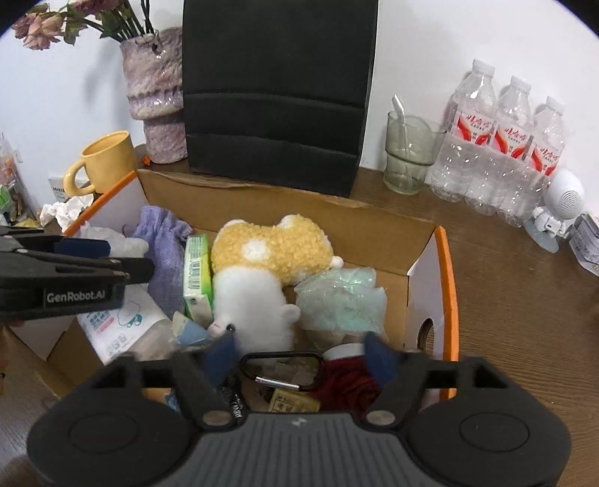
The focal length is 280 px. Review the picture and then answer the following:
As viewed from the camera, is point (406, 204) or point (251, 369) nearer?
point (251, 369)

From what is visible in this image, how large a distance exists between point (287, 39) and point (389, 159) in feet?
0.724

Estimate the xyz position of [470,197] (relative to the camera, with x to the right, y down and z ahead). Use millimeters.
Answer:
(271, -115, 374)

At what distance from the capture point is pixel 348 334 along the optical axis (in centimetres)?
17.6

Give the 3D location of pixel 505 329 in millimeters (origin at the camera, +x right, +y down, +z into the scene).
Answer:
(217, 63, 232)

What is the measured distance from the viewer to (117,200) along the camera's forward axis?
253 millimetres

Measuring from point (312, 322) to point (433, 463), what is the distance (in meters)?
0.147

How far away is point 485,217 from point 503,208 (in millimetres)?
46

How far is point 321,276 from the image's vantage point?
0.633ft

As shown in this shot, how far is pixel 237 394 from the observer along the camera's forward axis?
0.576 feet

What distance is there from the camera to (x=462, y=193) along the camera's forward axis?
37.4 centimetres

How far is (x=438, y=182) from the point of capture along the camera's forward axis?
377mm

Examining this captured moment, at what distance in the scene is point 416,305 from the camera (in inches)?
8.79

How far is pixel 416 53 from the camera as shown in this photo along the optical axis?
0.924 feet

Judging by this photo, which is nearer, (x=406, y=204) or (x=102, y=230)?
(x=102, y=230)

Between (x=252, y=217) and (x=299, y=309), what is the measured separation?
0.124 m

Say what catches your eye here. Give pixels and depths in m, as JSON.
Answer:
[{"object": "yellow-and-white plush toy", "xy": [270, 257], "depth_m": 0.211}]

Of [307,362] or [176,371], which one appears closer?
[176,371]
